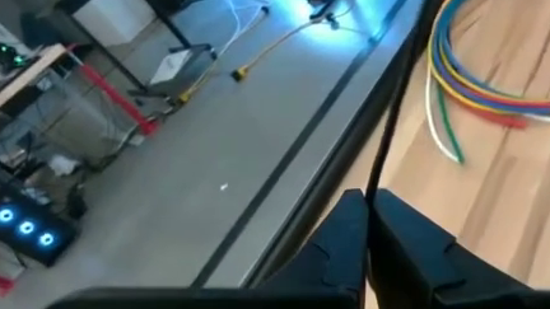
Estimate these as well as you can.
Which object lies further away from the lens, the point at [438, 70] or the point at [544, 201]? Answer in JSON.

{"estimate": "point at [438, 70]"}

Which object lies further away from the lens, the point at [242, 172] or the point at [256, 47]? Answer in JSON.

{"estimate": "point at [256, 47]"}

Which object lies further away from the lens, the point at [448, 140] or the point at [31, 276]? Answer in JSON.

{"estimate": "point at [31, 276]"}

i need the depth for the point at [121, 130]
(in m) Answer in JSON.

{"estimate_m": 3.25}

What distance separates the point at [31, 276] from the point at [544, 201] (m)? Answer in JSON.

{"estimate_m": 2.80}

